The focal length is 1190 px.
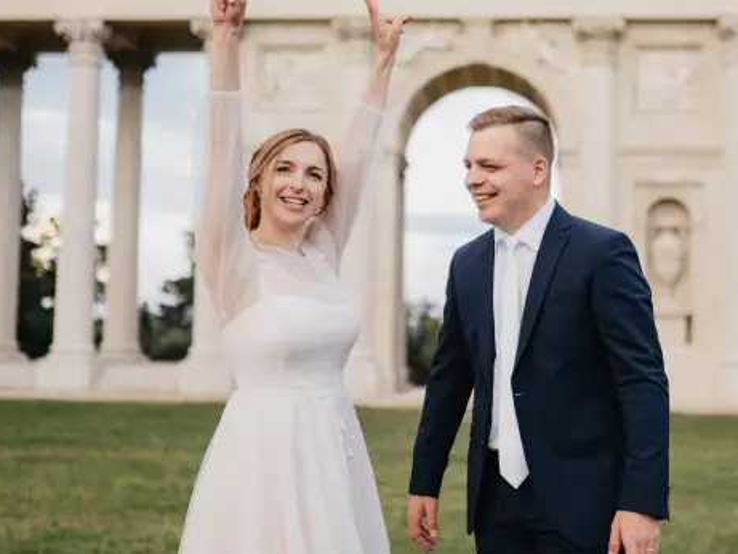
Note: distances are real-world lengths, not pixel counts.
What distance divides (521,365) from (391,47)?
2.18m

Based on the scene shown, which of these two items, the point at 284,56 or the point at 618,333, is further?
the point at 284,56

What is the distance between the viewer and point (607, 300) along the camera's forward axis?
5426 millimetres

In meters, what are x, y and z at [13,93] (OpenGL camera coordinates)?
(-13.45, 6.97, -45.97)

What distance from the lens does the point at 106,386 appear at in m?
40.1

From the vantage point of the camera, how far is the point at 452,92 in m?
42.5

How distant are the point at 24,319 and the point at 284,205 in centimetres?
6332

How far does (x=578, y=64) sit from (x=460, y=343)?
111ft

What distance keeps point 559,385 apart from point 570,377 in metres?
0.07

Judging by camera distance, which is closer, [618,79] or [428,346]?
[618,79]

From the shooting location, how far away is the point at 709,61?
38556 millimetres

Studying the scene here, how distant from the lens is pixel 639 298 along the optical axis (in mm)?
5478

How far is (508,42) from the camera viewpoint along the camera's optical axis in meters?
38.8

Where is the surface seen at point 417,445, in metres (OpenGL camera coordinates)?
(0.26, -0.90, -6.40)

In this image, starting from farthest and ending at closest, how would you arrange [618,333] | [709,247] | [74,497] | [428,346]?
[428,346] > [709,247] > [74,497] > [618,333]

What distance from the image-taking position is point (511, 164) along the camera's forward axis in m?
5.62

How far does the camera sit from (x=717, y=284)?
37.9m

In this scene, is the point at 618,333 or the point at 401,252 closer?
the point at 618,333

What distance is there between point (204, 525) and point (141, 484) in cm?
1248

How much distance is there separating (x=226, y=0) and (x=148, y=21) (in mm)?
35964

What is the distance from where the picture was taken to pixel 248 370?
20.4 ft

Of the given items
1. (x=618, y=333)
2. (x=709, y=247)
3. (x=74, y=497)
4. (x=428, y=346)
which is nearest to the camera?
(x=618, y=333)

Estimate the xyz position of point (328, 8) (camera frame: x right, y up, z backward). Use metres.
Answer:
(-1.32, 8.81, -39.07)
